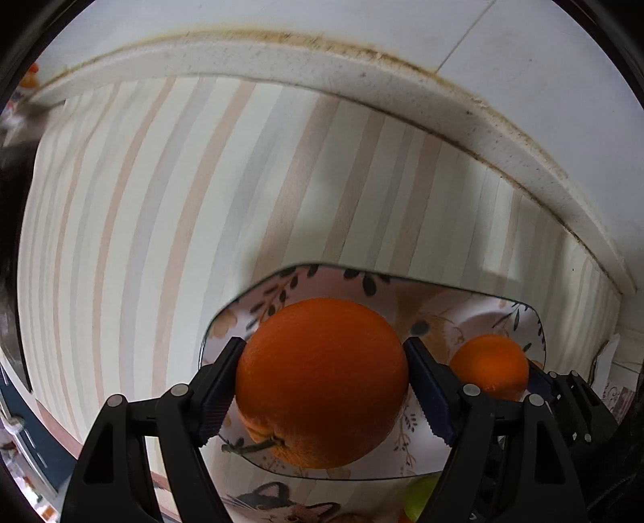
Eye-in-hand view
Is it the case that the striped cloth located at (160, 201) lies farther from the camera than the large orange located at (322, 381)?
Yes
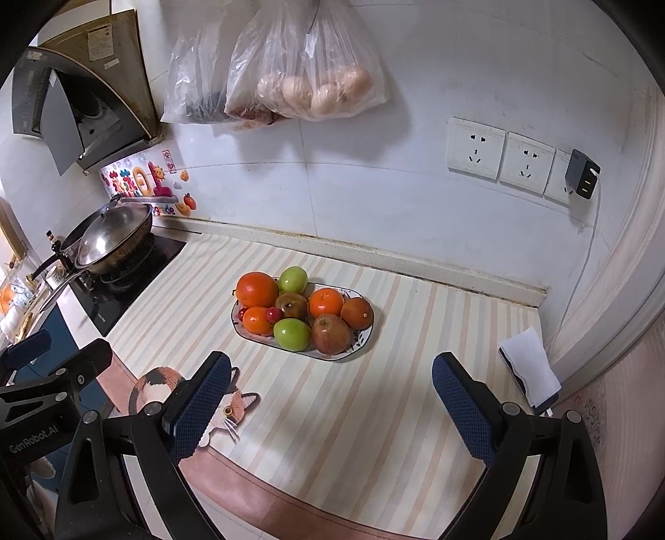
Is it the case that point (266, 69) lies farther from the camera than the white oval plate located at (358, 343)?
No
